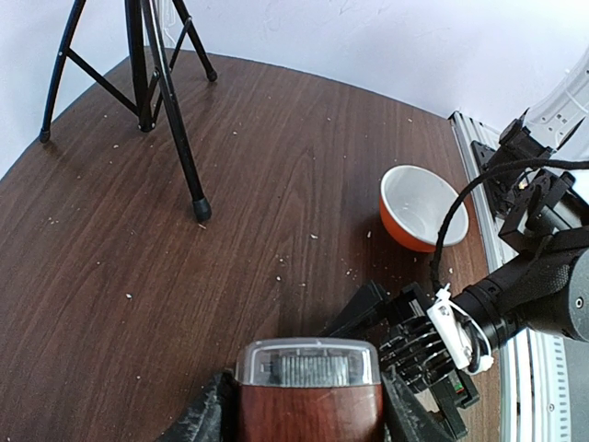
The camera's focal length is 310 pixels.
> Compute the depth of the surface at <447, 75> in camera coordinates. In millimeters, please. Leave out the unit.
563
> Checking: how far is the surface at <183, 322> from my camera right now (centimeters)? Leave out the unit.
26.2
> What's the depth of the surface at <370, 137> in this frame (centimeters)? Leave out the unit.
48.1
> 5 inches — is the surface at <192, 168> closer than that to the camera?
no
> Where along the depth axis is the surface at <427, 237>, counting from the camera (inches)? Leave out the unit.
14.4
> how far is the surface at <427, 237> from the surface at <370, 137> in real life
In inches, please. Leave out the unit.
7.9
